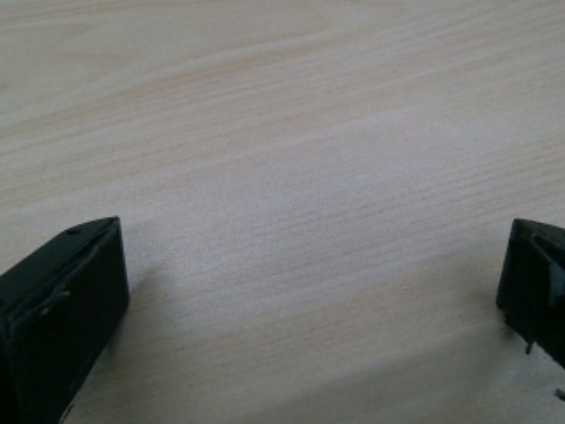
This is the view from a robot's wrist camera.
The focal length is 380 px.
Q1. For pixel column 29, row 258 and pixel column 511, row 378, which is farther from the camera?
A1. pixel column 511, row 378

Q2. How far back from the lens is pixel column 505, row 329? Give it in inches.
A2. 3.9 inches

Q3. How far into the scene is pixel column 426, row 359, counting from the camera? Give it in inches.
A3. 3.8 inches

